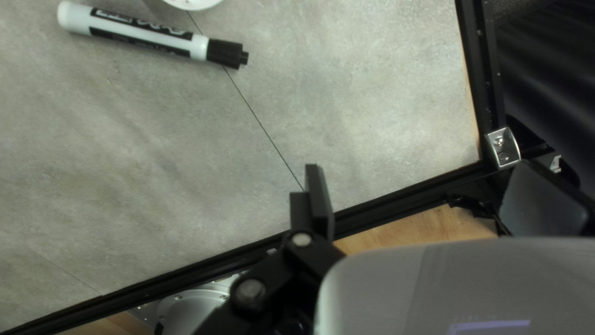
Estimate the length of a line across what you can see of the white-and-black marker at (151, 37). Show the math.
True span ~ 1.5 cm
Edges: (149, 48), (155, 24)
Span in pixels = sqrt((155 - 149)**2 + (48 - 24)**2) = 25 px
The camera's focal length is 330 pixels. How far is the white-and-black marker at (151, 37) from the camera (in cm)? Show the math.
Distance from the camera = focal length * true span / span in pixels = 330 * 1.5 / 25 = 19.8 cm
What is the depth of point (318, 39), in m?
0.232
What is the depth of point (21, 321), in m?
0.413
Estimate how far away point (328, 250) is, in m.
0.100
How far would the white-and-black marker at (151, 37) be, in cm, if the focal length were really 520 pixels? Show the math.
Distance from the camera = focal length * true span / span in pixels = 520 * 1.5 / 25 = 31.2 cm
